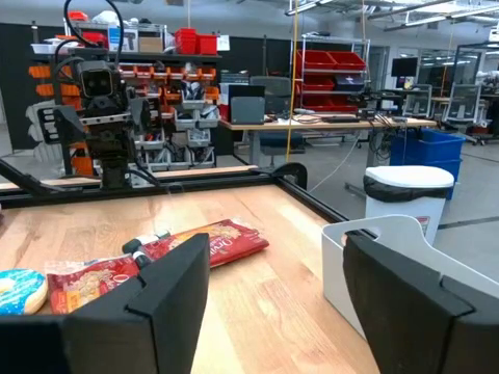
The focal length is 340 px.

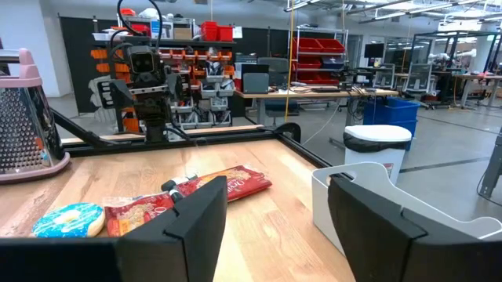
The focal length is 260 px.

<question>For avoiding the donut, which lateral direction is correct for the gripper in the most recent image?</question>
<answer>Right.</answer>
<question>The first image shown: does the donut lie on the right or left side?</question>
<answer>Left.</answer>
